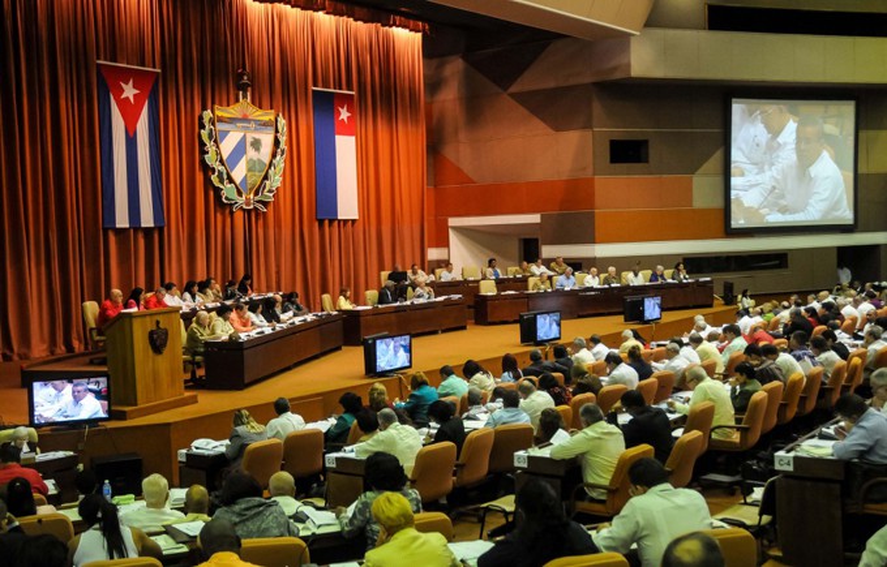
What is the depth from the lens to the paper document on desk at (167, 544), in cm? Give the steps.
Edges: (153, 535), (184, 552)
Real size parallel to the image plane: about 18.9 cm
Size in pixels = sqrt((184 - 153)^2 + (552 - 535)^2) = 35 px
Focal length: about 960 px
Distance = focal length * real size / size in pixels = 960 * 18.9 / 35 = 518.4 cm
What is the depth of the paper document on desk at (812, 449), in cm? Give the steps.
Edges: (795, 448), (833, 450)
Real size parallel to the image plane: about 24.5 cm
Size in pixels = sqrt((833 - 795)^2 + (450 - 448)^2) = 38 px
Distance = focal length * real size / size in pixels = 960 * 24.5 / 38 = 618.9 cm
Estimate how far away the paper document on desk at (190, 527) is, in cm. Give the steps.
Edges: (171, 526), (205, 523)
Real size parallel to the image plane: about 18.7 cm
Size in pixels = sqrt((205 - 171)^2 + (526 - 523)^2) = 34 px
Distance = focal length * real size / size in pixels = 960 * 18.7 / 34 = 528.0 cm
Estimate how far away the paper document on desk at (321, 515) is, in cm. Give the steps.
Edges: (298, 510), (337, 519)
Real size parallel to the image plane: about 22.5 cm
Size in pixels = sqrt((337 - 298)^2 + (519 - 510)^2) = 40 px
Distance = focal length * real size / size in pixels = 960 * 22.5 / 40 = 540.0 cm
